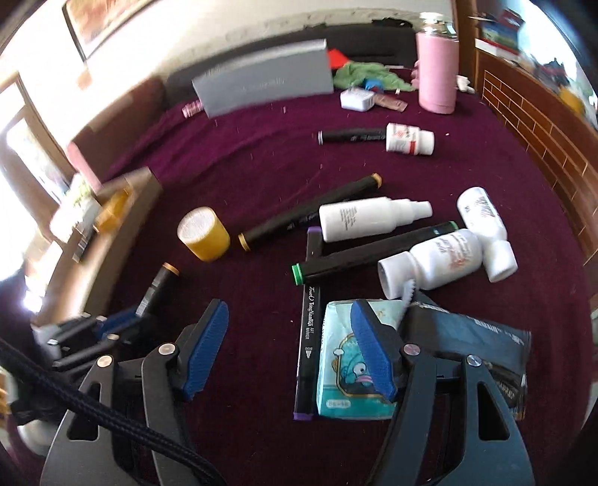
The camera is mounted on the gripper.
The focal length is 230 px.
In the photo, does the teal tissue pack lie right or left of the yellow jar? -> right
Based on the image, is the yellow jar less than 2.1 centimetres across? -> no
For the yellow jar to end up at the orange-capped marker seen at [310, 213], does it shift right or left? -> right
